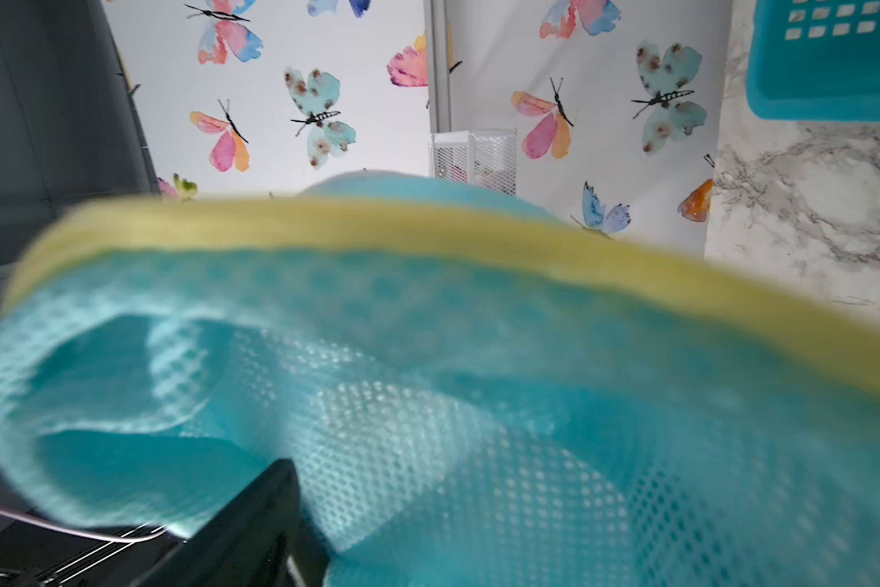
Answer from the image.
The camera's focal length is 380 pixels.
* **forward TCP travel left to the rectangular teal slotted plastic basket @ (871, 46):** 9.0 in.
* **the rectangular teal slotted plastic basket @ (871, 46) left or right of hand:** Right.
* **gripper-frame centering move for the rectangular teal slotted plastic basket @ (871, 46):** 10.9 in right; 4.0 in up.
